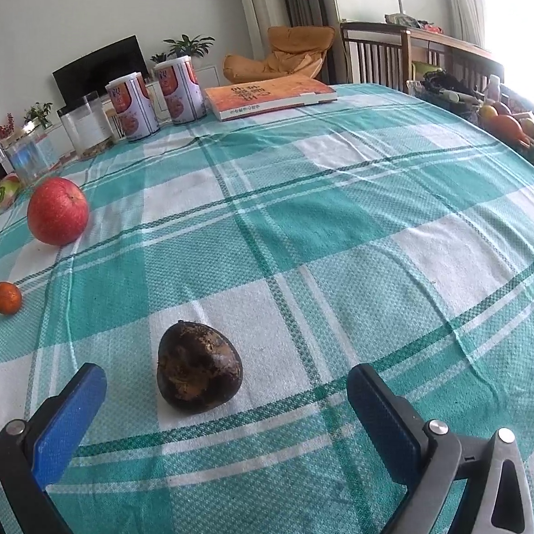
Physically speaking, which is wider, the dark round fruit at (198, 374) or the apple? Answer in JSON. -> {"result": "apple"}
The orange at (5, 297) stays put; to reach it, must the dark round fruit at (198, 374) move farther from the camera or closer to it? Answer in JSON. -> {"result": "farther"}
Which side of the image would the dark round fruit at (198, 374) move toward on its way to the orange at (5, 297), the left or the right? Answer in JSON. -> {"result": "left"}
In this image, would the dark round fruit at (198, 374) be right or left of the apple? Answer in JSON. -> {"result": "right"}
